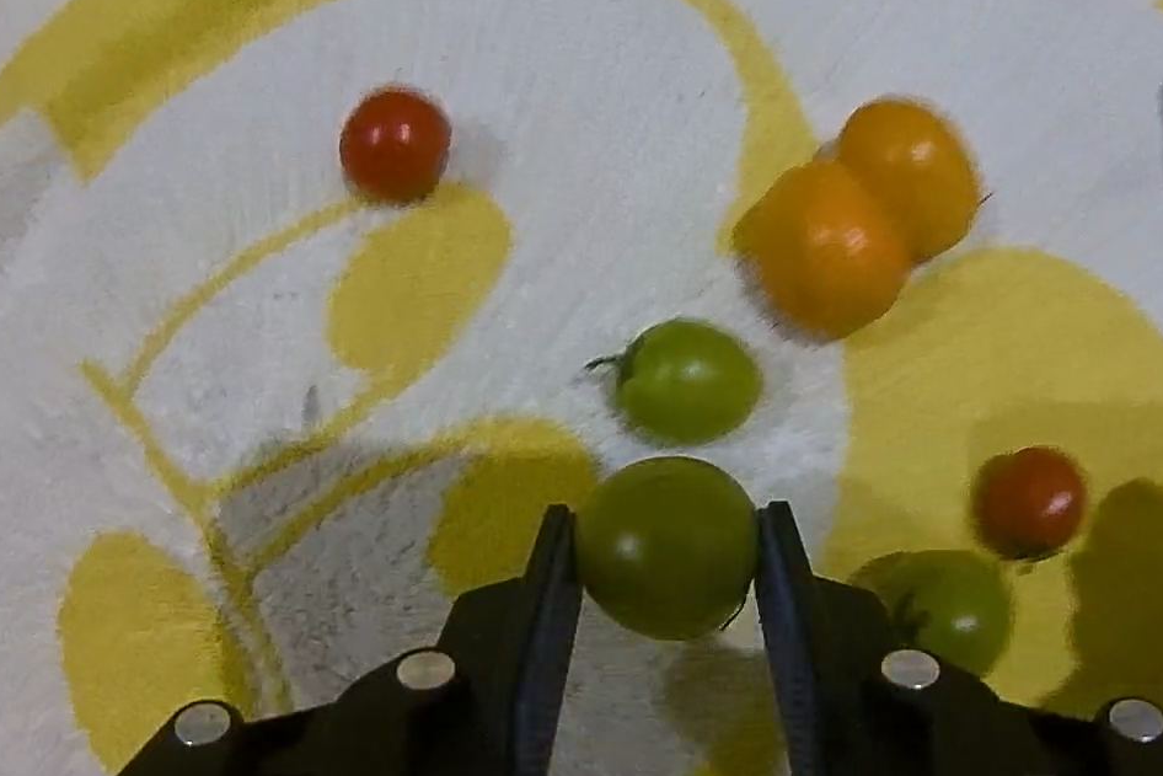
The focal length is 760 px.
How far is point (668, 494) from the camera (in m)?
0.112
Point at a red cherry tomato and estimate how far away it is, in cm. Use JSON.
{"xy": [398, 134], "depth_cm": 17.1}
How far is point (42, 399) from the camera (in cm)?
14.9
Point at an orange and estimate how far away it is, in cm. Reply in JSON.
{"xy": [896, 145], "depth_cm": 17.9}
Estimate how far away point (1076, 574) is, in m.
0.175
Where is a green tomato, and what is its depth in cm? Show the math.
Pixel: (664, 540)
Edges: (575, 548), (755, 548)
Span in the image = 755 − 575 = 180 px
Real span ≈ 2.8 cm
Depth = focal length × real span ÷ span in the image = 760 × 2.8 ÷ 180 = 11.8 cm
